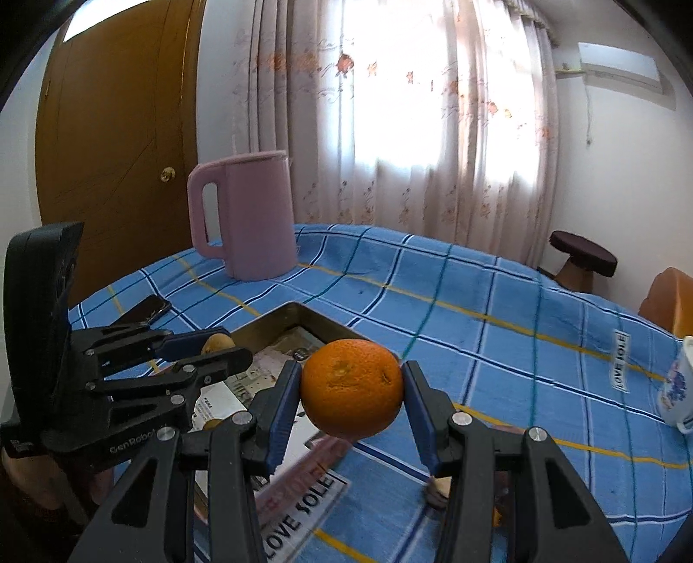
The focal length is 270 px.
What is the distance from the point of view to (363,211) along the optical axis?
1.157 metres

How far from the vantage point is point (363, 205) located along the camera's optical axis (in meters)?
1.141

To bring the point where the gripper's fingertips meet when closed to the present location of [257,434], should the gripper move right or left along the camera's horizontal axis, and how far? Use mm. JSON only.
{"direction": "left", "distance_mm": 29}

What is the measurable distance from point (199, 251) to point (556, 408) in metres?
0.538

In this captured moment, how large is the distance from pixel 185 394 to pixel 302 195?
1.022 m

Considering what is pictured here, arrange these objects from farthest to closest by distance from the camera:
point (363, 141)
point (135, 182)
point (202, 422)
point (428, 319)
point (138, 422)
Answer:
point (363, 141) → point (135, 182) → point (428, 319) → point (202, 422) → point (138, 422)

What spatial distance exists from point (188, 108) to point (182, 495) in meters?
1.179

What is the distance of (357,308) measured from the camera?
0.365 metres

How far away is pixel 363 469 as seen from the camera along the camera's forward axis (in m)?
0.172

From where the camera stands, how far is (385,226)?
125.5cm

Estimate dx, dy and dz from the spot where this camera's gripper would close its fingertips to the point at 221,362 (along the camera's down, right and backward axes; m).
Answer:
(0.002, -0.079, -0.016)

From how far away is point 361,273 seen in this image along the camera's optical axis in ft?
1.405

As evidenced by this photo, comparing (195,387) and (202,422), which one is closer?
(195,387)

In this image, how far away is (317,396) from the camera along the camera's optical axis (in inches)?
3.92

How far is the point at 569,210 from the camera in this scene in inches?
63.56

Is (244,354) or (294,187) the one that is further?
(294,187)

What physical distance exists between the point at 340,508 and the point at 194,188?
43.5 centimetres

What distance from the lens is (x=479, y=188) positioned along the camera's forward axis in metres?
1.358

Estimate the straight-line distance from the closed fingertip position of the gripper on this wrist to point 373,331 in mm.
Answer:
193

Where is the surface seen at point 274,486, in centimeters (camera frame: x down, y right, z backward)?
(11.1, -4.4, -12.3)

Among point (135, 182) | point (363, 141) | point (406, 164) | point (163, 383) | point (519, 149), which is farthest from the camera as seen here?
point (519, 149)

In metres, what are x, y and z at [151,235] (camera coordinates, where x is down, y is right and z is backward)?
(-0.249, -0.786, -0.818)

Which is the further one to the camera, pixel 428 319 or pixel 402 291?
pixel 402 291

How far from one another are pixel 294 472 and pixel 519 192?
6.929 feet

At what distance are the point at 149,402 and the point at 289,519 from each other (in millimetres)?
125

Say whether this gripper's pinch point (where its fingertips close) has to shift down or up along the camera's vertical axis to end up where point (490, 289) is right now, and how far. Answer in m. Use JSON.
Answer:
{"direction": "up", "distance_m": 0.049}

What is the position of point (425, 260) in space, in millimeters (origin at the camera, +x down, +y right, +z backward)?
(-59, 118, -397)
